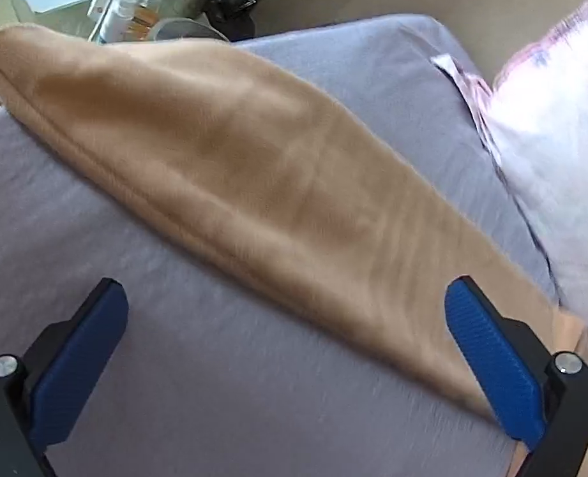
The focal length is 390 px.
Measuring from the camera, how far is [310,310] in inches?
6.29

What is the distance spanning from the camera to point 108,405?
0.106 metres

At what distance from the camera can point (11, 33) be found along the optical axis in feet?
0.334

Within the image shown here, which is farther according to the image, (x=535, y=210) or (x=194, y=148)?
(x=535, y=210)

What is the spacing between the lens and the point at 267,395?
140 millimetres

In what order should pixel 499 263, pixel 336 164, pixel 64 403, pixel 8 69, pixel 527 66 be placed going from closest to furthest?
1. pixel 64 403
2. pixel 8 69
3. pixel 336 164
4. pixel 499 263
5. pixel 527 66

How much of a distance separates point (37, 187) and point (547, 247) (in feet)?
1.301

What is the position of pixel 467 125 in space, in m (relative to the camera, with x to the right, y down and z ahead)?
(0.156, -0.097, 0.316)

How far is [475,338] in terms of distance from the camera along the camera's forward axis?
0.313 feet

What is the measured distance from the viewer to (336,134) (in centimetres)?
19.2

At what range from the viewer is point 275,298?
15.5 centimetres

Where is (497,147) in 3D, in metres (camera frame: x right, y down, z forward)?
(0.191, -0.079, 0.325)

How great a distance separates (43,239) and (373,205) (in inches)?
6.03

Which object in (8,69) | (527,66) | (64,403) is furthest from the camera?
(527,66)

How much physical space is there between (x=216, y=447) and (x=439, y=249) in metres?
0.167

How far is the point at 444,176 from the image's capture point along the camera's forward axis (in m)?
0.261

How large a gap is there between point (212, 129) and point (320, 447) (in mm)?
137

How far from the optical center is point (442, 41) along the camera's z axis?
0.357m

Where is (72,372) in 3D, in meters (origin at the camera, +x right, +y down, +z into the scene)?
(-0.051, 0.033, 0.077)

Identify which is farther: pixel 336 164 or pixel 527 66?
pixel 527 66

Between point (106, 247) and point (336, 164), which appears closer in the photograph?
point (106, 247)

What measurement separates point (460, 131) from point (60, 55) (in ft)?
0.978
